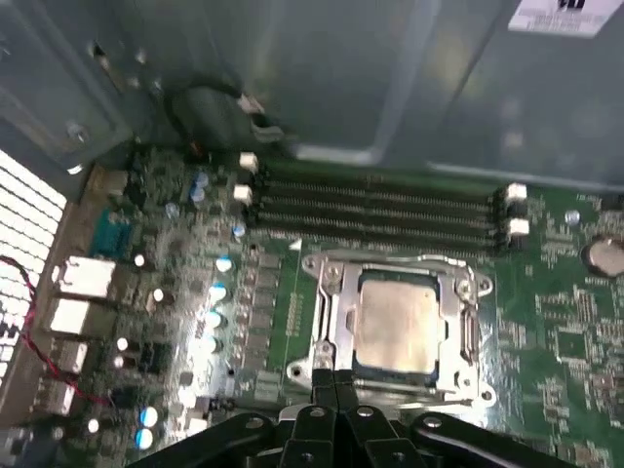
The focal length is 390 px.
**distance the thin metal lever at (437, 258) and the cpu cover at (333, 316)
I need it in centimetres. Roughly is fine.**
6 cm

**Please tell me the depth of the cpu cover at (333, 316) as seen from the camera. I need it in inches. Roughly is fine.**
8 in

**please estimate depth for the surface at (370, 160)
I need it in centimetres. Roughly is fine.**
23 cm

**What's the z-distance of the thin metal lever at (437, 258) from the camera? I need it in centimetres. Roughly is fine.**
21 cm

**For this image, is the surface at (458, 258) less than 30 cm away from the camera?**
yes

